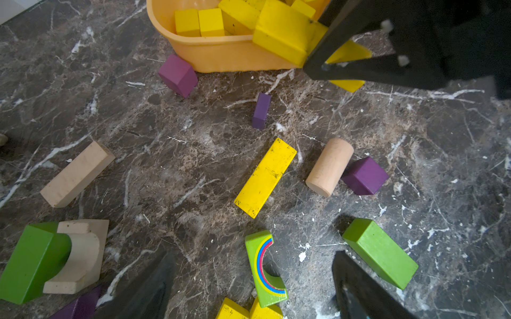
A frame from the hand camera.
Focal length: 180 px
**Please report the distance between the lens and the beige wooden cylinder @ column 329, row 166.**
Around 19.7 cm.

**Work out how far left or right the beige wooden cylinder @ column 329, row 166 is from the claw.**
Right: 8.3 cm.

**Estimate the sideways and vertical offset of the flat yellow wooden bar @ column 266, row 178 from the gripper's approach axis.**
Right: 1.4 cm, down: 2.4 cm.

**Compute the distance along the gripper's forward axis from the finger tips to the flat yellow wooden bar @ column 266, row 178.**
Around 11.3 cm.

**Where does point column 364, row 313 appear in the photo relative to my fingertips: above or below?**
Below.

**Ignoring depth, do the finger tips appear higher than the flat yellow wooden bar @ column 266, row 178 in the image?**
No.

